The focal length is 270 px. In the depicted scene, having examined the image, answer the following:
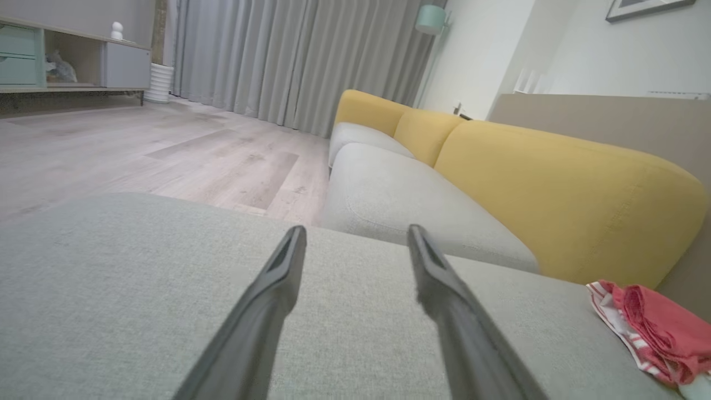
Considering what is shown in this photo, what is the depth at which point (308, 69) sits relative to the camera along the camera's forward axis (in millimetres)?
3272

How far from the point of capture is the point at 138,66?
2.125 meters

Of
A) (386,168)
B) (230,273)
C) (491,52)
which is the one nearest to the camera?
(230,273)

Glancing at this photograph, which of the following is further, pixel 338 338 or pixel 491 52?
pixel 491 52

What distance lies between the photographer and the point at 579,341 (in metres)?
0.318

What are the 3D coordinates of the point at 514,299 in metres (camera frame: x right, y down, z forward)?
(0.221, 0.121, 0.370)

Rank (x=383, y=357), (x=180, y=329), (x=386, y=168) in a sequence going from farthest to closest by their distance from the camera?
(x=386, y=168) > (x=383, y=357) > (x=180, y=329)

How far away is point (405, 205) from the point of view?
2.314 ft

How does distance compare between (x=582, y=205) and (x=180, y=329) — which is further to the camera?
(x=582, y=205)

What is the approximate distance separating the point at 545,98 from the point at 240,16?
3259 millimetres

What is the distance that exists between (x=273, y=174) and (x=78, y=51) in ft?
5.426

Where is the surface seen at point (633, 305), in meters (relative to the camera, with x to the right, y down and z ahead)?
(0.383, 0.129, 0.353)

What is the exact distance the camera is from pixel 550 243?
2.478 feet

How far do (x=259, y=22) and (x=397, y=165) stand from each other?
3010 mm

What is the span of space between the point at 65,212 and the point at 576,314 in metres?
0.688

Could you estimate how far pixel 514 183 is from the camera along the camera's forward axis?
0.963m

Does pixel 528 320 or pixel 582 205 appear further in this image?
pixel 582 205

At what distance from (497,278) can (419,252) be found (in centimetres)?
40.7

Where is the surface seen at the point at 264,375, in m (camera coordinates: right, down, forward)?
(-0.021, 0.039, 0.063)

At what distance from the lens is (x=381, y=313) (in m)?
0.272

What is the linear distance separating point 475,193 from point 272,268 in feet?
4.010

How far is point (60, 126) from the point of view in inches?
55.75

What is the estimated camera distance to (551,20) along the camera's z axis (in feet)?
5.178
